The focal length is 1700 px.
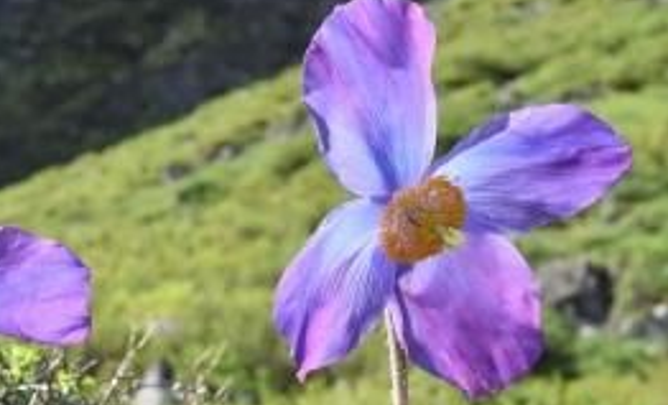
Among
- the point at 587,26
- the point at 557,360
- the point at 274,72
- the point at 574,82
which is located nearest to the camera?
the point at 557,360

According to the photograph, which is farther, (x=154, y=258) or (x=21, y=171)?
(x=21, y=171)

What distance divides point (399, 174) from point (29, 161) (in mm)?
34427

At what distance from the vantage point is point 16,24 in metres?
42.6

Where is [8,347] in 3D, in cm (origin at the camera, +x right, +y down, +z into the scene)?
(-58, 26, 301)

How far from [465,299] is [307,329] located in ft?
0.44

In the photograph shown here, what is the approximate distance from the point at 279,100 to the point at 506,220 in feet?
94.4

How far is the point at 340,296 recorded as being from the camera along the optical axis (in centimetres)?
142

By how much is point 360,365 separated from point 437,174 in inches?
365

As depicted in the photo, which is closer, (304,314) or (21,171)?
(304,314)

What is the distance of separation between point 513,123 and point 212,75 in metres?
38.7

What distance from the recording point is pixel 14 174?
3467cm

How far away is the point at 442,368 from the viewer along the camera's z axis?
1.39 metres

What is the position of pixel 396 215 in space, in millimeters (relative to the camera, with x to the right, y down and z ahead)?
(53, 11, 1438)

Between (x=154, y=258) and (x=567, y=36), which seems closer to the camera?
(x=154, y=258)

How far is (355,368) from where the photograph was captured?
1057cm

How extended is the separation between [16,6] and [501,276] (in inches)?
1690

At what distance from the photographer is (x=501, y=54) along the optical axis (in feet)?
94.9

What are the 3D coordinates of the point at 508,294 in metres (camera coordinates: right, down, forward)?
(0.14, 0.08, 1.41)

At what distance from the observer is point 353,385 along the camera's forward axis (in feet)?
32.3

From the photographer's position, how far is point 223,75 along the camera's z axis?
39.9 meters

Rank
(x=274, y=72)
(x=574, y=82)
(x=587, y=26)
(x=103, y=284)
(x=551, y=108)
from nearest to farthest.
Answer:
(x=551, y=108)
(x=103, y=284)
(x=574, y=82)
(x=587, y=26)
(x=274, y=72)

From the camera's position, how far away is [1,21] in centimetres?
4238
